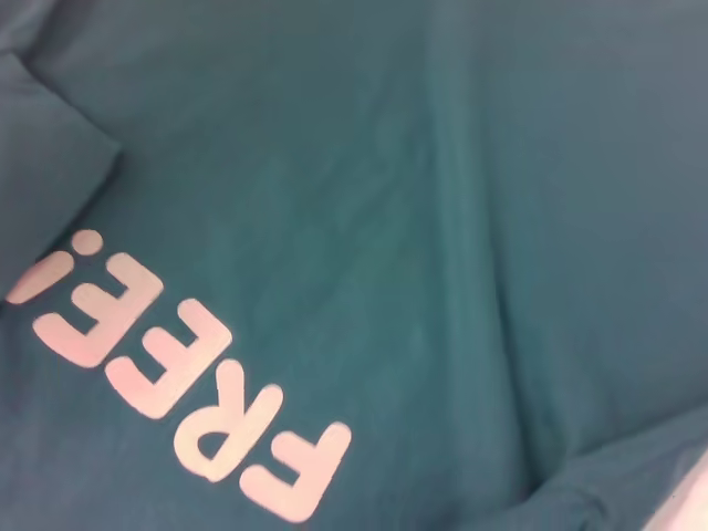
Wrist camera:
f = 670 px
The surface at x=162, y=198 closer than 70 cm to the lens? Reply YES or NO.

YES

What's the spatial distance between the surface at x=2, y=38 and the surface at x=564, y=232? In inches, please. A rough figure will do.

12 in

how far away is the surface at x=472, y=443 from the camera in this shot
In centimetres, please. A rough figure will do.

30 cm

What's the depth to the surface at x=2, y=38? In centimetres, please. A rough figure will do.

36 cm

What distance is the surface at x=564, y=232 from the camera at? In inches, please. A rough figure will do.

14 in

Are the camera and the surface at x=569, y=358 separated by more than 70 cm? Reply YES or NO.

NO

